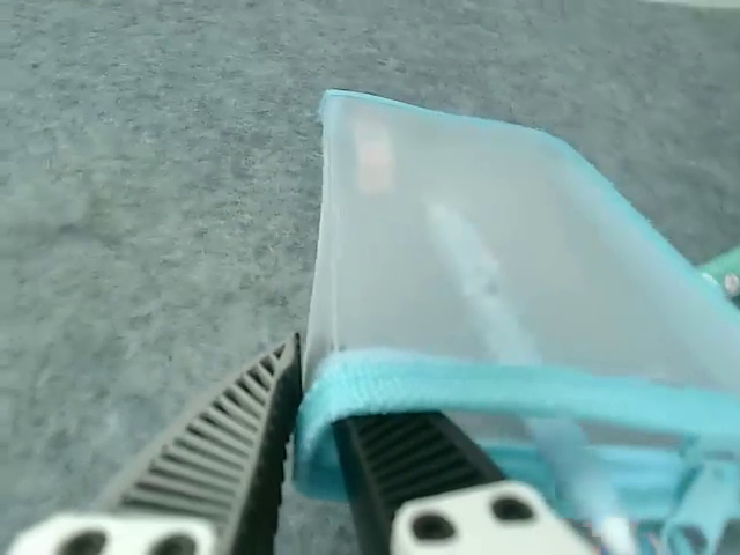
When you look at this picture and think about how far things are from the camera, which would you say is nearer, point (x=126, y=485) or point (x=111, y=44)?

point (x=126, y=485)

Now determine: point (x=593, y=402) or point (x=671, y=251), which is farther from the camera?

point (x=671, y=251)

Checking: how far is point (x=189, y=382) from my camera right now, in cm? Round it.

19

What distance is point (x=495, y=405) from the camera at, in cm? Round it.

11

